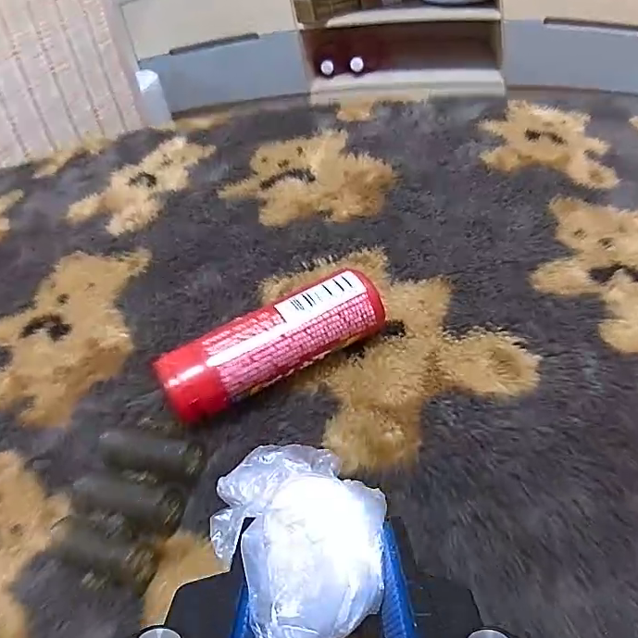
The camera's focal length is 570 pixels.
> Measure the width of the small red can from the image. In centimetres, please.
Around 2.8 cm.
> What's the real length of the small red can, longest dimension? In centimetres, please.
Around 9.2 cm.
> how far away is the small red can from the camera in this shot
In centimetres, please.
Around 21.4 cm.
